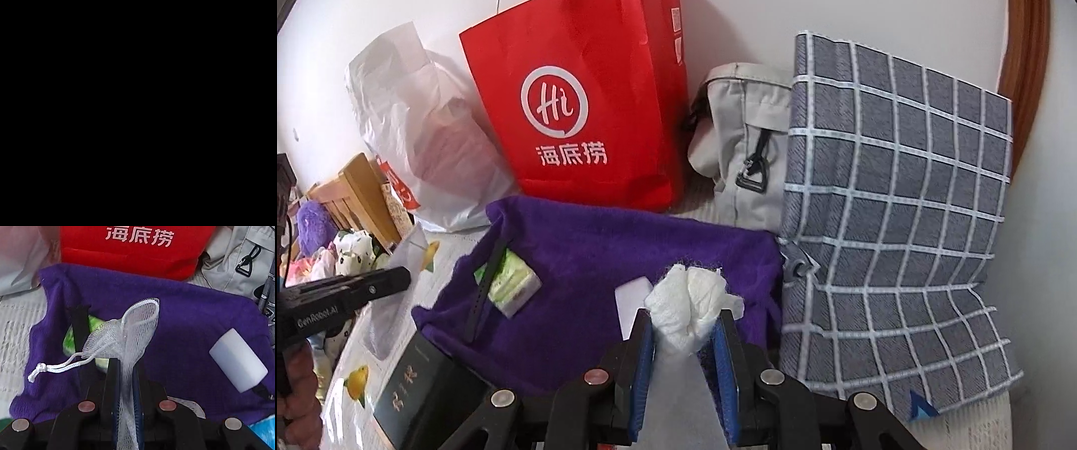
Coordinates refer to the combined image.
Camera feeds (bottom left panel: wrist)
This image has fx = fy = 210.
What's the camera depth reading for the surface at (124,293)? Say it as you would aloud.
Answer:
Thirty-one centimetres.
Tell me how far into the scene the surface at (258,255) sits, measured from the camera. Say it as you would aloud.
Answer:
Thirty-two centimetres.
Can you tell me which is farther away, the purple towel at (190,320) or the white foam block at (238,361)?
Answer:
The purple towel.
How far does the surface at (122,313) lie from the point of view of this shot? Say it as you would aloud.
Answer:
Thirty centimetres.
